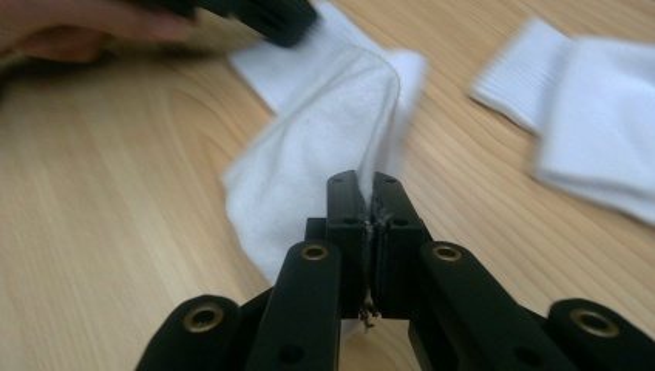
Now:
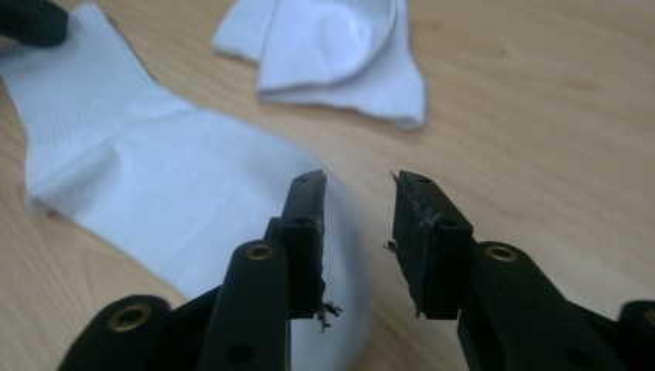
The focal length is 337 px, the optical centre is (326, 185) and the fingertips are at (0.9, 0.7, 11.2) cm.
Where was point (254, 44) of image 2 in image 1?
[526, 103]
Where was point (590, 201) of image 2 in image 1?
out of view
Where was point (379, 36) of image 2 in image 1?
out of view
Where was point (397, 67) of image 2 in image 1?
out of view
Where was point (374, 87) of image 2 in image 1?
out of view
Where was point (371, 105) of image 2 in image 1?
out of view
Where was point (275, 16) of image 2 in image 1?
[563, 79]
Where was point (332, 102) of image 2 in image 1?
[643, 215]
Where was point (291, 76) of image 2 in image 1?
[593, 167]
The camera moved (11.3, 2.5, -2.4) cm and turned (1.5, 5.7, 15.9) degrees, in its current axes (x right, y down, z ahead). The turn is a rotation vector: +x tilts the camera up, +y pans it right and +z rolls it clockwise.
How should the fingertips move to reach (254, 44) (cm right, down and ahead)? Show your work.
In image 1: (526, 103)
Lens distortion: small
With the camera's turn undone = (526, 103) rotated by (-1.5, -5.7, -15.9) degrees = (456, 72)
Parallax in x = 456 - 254 = 202 px
Pixels from centre = 456 - 326 = 130 px
Depth = (focal length * move right - pixels from centre * move ahead) / parallax = (337 * 11.3 - 130 * (-2.4)) / 202 = (3808.1 - (-312)) / 202 = 4120.1 / 202 = 20.4 cm
Right of the camera = (x - centre x) * depth / focal length = (254 - 326) * 20.4 / 337 = -4.4 cm
Down from the camera = (y - centre y) * depth / focal length = (44 - 185) * 20.4 / 337 = -8.5 cm
From the fingertips = (right, down, depth) - fingertips = (-4.4, -8.5, 20.4) - (0.9, 0.7, 11.2) = (-5.3, -9.2, 9.2) cm
Is that point where the fingertips would close? no
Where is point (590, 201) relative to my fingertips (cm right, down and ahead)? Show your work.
In image 1: out of view, so can't triangulate
Depth ~ 15.0 cm
Right of the camera = (x - centre x) * depth / focal length = (590 - 326) * 15.0 / 337 = 11.8 cm
Down from the camera = (y - centre y) * depth / focal length = (201 - 185) * 15.0 / 337 = 0.7 cm
From the fingertips = (right, down, depth) - fingertips = (11.8, 0.7, 15.0) - (0.9, 0.7, 11.2) = (10.9, 0.0, 3.8) cm
Is that point where the fingertips would close? no
